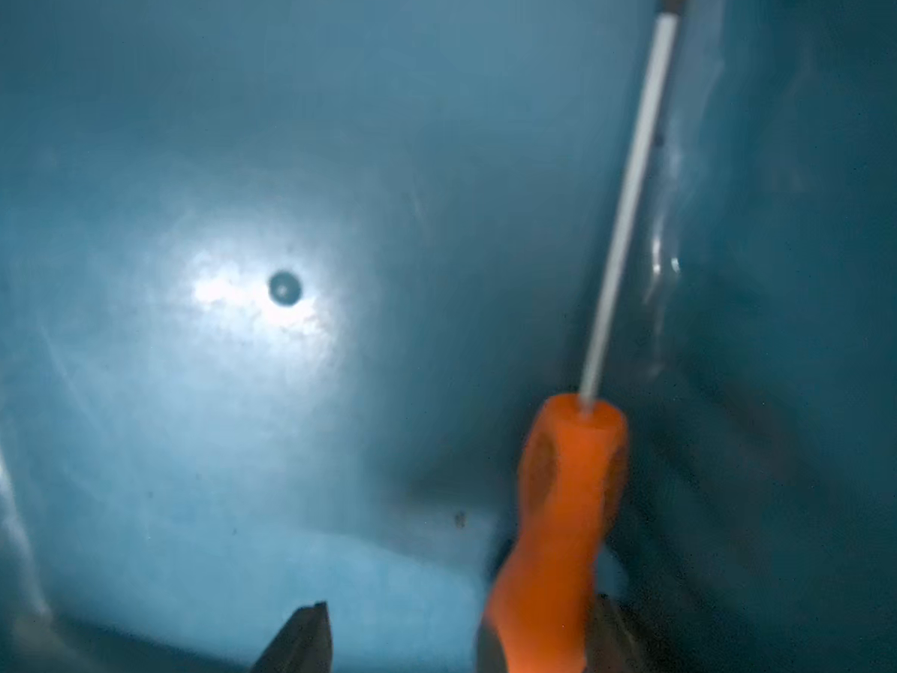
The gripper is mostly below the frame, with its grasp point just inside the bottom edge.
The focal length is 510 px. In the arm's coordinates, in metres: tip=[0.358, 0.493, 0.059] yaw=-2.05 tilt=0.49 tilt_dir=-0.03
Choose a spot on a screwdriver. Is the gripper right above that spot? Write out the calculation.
Screwdriver: pixel (558, 529)
Spot straight below the gripper: (478, 575)
Offset right in the picture ~ 0.019 m
Offset up in the picture ~ 0.020 m
Picture right, in the arm's axes = (cos(yaw), sin(yaw)) = (cos(-2.05), sin(-2.05)) = (-0.461, -0.887)
Picture up, in the arm's axes = (-sin(yaw), cos(yaw)) = (0.887, -0.461)
Move = offset right * picture right + offset up * picture up = 0.019 * (-0.461, -0.887) + 0.020 * (0.887, -0.461) = (0.009, -0.026) m
Target = tip + move = (0.358, 0.493) + (0.009, -0.026) = (0.367, 0.467) m
Distance to move = sqrt(0.009**2 + (-0.026)**2) = 0.028 m
Lined up (within 0.02 m)? 0.028 >= 0.02, so no
